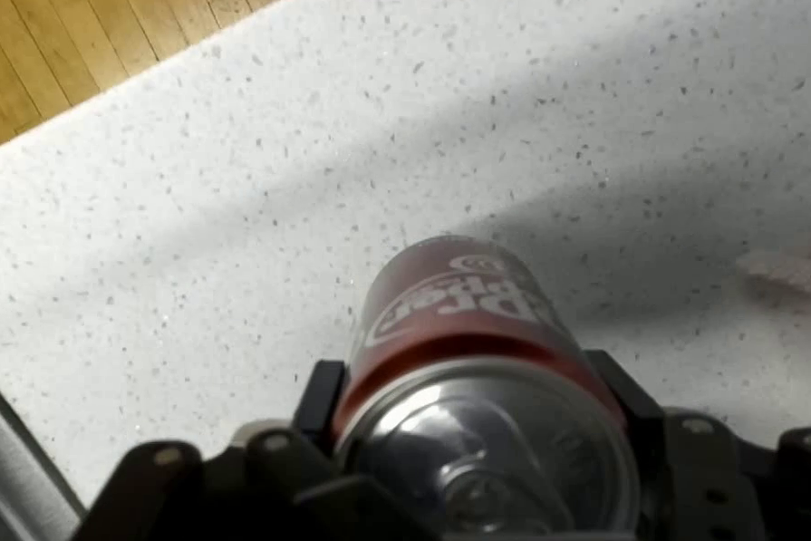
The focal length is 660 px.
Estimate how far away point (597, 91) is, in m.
0.23
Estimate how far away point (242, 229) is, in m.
0.26
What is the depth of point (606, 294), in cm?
25.4
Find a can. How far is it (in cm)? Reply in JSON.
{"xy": [480, 418], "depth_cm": 12.0}
